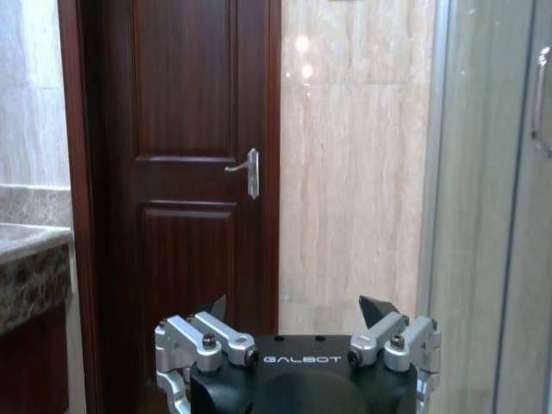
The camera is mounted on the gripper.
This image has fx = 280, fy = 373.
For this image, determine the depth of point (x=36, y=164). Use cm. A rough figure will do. Point (x=36, y=164) sits about 113 cm away.
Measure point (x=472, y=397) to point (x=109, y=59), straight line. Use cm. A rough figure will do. I'd say 151 cm.
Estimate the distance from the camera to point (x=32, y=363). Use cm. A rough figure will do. Looks like 106 cm.
